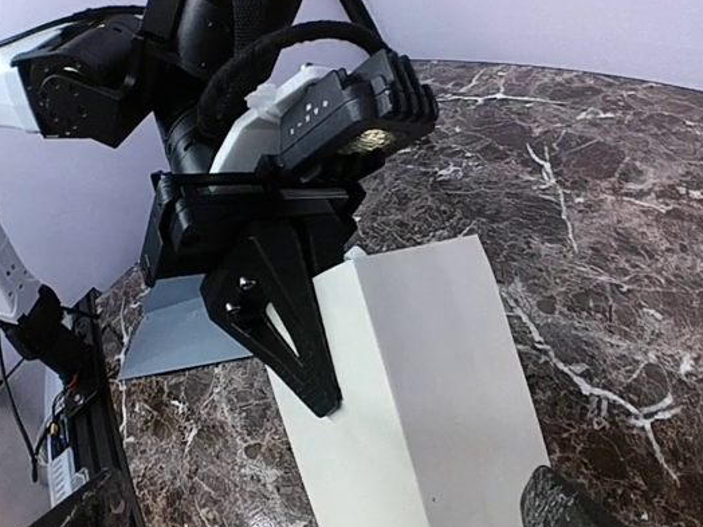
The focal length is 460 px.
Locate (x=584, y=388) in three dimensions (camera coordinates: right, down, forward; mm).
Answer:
(152, 80, 266)

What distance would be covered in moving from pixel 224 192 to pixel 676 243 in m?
0.328

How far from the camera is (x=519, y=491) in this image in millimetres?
174

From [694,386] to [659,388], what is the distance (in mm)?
24

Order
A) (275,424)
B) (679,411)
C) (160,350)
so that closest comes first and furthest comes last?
(679,411)
(275,424)
(160,350)

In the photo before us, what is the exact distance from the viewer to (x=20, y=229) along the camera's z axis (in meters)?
0.637

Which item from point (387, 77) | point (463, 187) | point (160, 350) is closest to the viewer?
point (387, 77)

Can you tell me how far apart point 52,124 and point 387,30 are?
2.471 ft

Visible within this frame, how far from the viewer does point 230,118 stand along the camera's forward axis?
203mm

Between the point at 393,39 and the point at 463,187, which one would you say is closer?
the point at 463,187

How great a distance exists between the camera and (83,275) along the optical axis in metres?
0.729

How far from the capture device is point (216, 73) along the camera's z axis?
0.640 feet

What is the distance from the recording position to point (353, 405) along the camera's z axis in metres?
0.173

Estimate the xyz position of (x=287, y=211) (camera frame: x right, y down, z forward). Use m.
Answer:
(-0.026, -0.022, 0.189)

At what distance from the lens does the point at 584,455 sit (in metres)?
0.236

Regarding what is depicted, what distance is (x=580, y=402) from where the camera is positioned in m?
0.260

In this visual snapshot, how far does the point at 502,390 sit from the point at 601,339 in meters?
0.143

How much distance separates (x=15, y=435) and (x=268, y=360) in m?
0.615

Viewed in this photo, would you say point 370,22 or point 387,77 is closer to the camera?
point 387,77

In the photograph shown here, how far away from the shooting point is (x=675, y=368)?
0.240 m

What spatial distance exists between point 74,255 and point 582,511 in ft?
2.729

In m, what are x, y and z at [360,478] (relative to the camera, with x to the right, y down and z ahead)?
(0.004, 0.088, 0.175)
